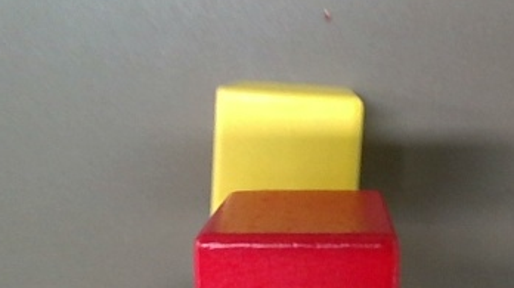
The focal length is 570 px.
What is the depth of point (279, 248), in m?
0.135
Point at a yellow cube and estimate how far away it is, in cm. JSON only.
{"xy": [287, 136], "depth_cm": 19.2}
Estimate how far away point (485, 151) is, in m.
0.245
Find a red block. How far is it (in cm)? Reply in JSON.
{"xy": [296, 266], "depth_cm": 13.6}
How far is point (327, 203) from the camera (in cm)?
16.8
